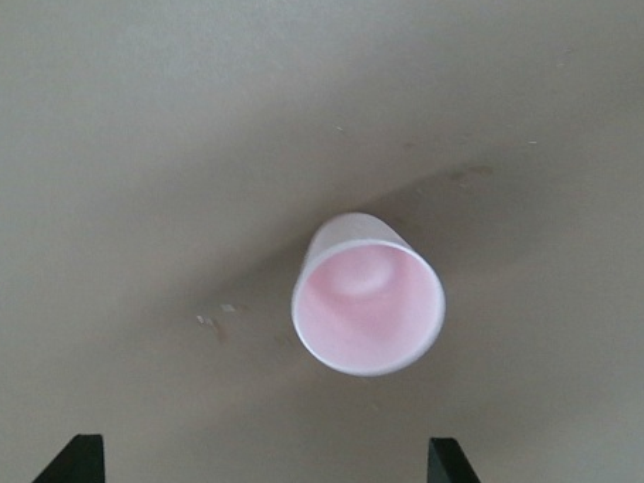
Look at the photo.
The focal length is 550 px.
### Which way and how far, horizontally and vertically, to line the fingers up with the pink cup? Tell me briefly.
Approximately 2.1 inches to the right and 0.3 inches up.

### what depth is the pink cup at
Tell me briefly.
Close to 13.8 inches.

